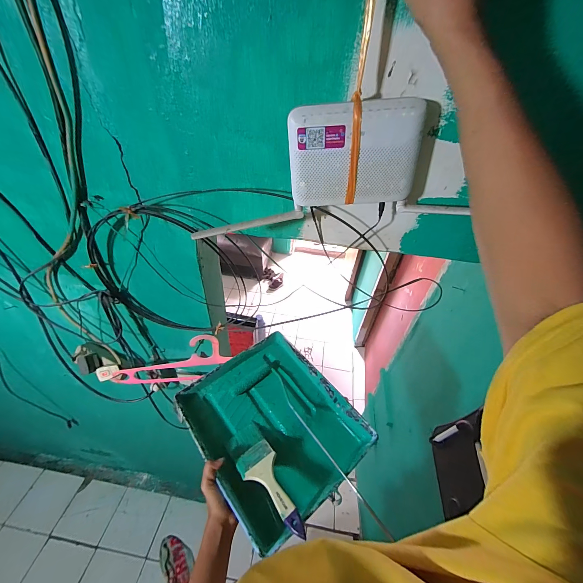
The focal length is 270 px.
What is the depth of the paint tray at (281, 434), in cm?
59.0
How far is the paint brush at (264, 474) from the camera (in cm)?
49.5
